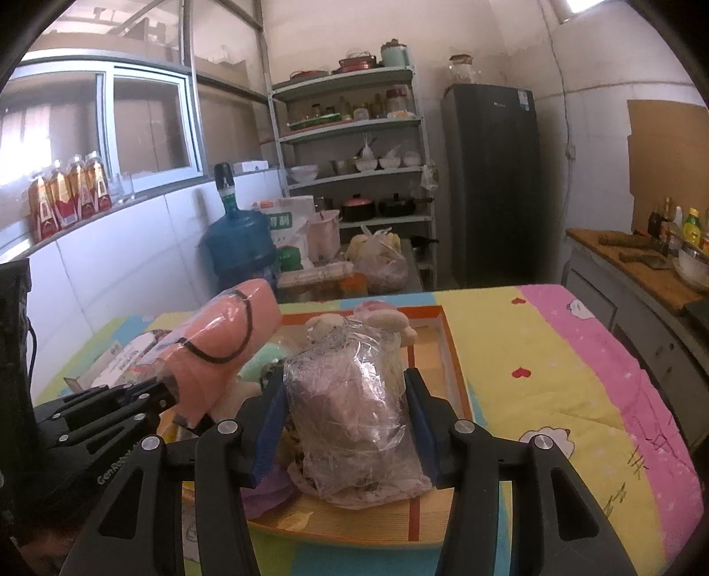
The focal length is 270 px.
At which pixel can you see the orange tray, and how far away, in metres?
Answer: column 457, row 368, 0.201 m
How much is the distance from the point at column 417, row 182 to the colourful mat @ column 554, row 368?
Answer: 1.961 m.
